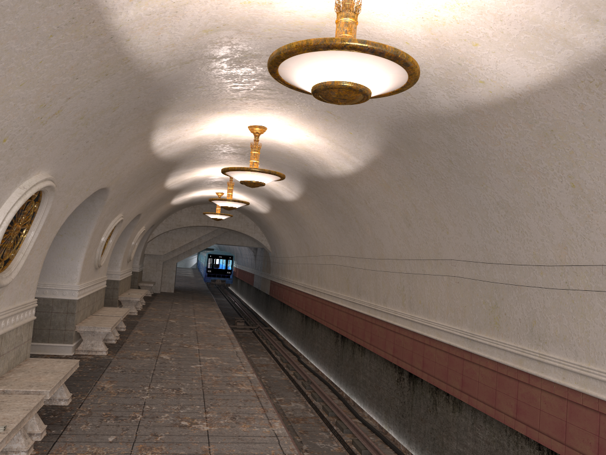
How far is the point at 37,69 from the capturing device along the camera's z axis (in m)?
3.46

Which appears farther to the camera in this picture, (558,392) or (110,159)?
(110,159)

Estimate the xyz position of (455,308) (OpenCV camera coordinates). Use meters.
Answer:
(2.14, 1.14, 7.35)

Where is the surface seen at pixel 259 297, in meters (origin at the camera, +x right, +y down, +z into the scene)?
(-2.25, 3.60, 27.15)

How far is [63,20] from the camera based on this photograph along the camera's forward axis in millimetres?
3171

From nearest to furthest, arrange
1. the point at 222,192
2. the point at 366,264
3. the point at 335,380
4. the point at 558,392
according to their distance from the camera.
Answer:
1. the point at 558,392
2. the point at 366,264
3. the point at 335,380
4. the point at 222,192

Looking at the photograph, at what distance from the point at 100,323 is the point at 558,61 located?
8820 mm

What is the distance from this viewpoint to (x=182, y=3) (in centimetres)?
375

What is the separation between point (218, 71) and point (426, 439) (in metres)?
6.22

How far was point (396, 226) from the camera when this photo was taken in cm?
870

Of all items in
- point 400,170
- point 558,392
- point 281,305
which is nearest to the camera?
point 558,392

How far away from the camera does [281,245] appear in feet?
65.0

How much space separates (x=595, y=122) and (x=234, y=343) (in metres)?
9.34

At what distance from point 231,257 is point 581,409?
35.9m

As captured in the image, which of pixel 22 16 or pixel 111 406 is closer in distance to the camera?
pixel 22 16

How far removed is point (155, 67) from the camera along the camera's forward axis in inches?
187

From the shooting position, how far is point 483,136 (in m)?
5.21

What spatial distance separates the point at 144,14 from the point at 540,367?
199 inches

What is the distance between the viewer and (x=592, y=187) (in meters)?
4.41

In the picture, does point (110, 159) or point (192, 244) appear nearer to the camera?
point (110, 159)

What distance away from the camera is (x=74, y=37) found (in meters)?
3.44

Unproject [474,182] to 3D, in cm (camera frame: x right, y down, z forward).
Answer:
(194, -51, 594)

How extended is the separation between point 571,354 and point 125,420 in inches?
191
